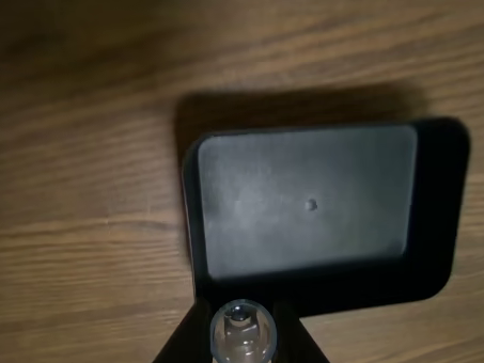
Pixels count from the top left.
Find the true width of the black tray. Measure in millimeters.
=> 184 millimeters
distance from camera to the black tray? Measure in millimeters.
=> 261 millimeters
